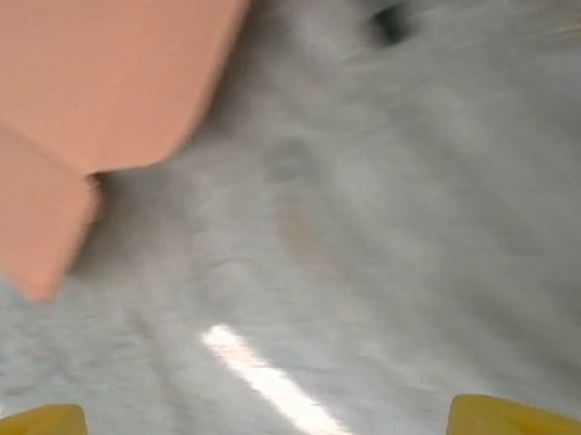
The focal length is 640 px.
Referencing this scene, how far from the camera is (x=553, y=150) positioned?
0.138 metres

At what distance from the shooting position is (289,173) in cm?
16.5

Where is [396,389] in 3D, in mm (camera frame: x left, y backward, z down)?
(-24, -152, 40)

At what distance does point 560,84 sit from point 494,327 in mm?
54

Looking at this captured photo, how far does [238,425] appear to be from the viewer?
17.0cm

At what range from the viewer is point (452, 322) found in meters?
0.147

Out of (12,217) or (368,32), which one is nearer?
(368,32)

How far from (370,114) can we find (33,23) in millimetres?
123

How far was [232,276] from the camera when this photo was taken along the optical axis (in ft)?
0.565

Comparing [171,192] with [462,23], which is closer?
[462,23]

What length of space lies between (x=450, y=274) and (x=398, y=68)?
0.050 m

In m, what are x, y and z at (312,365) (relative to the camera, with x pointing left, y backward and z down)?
(-0.005, -0.161, 0.036)

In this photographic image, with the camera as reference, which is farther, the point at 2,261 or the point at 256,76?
the point at 2,261

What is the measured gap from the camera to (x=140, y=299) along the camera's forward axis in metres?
0.186

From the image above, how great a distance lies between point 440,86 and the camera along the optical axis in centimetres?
14.8

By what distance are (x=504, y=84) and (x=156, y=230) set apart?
3.97 inches

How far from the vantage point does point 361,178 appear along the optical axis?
6.17 inches

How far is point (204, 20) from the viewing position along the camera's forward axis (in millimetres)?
169

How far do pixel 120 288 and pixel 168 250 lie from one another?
2.1 cm

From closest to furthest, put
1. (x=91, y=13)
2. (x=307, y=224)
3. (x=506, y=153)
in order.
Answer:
(x=506, y=153), (x=307, y=224), (x=91, y=13)

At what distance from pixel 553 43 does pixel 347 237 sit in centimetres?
6.3

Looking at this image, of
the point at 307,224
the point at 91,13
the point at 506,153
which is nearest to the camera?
the point at 506,153

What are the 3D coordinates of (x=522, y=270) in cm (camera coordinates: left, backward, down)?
(-5.0, -14.0, 1.1)
